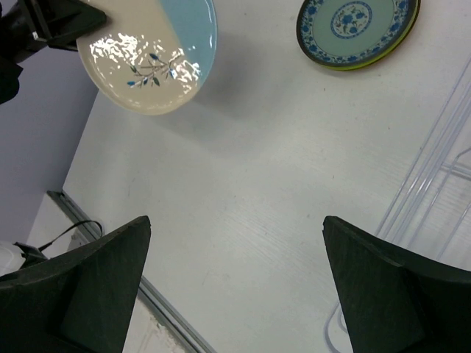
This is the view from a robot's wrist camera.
[request] Please estimate the fingertips' distance from the cream plate at (149, 59). (Unit: centimetres) Digits only.
[reply] 32.2
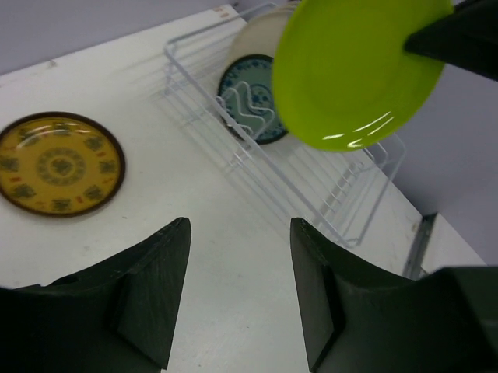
[request] Please estimate the fingertips' distance from the lime-green plate at (348, 87). (Unit: centimetres) Digits only.
[reply] 17.3
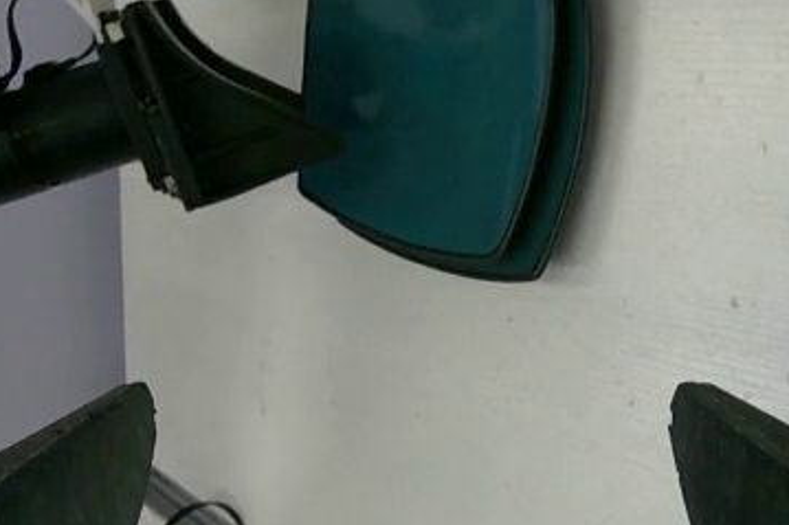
[request] Please estimate the fingertips' distance from the teal plate at (524, 262). (Unit: centimetres) Digits only.
[reply] 27.1
